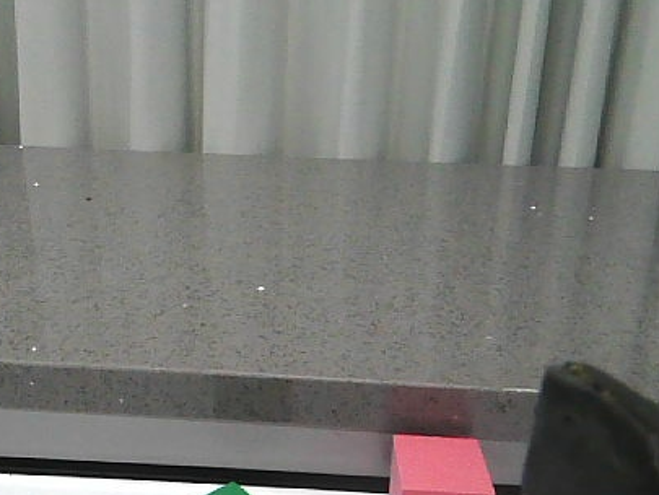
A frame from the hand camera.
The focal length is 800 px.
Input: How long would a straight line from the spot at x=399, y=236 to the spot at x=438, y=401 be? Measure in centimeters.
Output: 31.0 centimeters
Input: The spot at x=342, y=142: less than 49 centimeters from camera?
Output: no
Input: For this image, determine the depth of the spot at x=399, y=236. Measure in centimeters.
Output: 87.2 centimeters
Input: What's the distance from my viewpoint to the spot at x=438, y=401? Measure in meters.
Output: 0.586 meters
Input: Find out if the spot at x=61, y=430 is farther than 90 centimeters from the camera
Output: no
